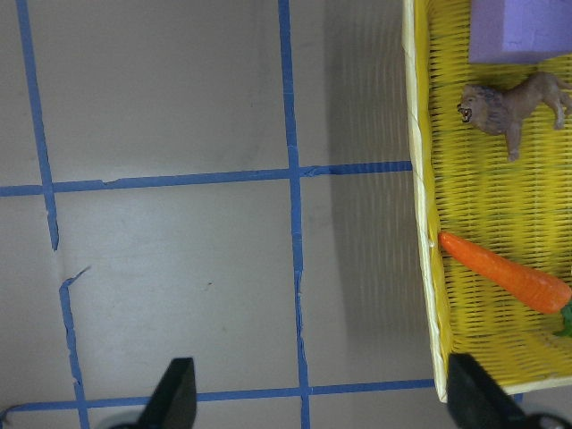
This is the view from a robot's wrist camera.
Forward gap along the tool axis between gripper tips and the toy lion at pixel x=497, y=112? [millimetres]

218mm

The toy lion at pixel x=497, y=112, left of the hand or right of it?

right

